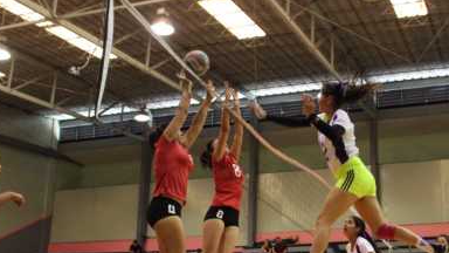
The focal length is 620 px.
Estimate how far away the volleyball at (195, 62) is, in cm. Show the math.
Edges: (188, 52), (207, 72)
Actual size: about 27.9 cm
Size in the image = sqrt((207 - 188)^2 + (72 - 52)^2) = 28 px
Depth = focal length * actual size / size in the image = 620 * 27.9 / 28 = 617.8 cm
